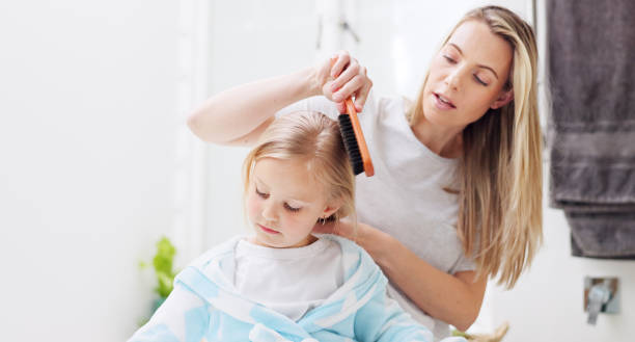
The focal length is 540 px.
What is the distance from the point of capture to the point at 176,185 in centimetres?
191

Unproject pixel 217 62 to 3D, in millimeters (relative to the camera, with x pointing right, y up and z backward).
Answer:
(-368, 396, -1995)

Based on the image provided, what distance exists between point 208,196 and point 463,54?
1.22 m

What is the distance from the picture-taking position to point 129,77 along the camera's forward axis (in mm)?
1548

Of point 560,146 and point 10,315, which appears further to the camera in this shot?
point 560,146

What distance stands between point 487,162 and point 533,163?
10 centimetres

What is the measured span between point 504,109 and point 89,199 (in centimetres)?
101

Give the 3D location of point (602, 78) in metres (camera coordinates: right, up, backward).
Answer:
(0.66, 0.21, -1.26)

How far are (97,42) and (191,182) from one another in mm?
687

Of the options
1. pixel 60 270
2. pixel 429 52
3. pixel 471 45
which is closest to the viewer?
pixel 471 45

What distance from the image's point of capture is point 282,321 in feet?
2.53

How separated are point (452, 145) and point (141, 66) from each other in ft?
3.12

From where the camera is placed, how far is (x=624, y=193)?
123 centimetres

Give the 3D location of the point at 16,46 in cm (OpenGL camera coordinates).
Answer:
(-60, 25, -108)

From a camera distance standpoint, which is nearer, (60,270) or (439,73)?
(439,73)

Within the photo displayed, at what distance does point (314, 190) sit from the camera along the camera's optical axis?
31.7 inches

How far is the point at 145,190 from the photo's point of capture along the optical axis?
5.45ft

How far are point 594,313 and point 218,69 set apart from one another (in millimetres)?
1429

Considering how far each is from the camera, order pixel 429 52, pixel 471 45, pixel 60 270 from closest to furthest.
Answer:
pixel 471 45, pixel 60 270, pixel 429 52

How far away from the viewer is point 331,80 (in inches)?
32.6

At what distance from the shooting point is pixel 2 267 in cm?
106

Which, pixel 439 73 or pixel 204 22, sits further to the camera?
pixel 204 22

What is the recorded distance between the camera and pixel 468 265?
1.14m
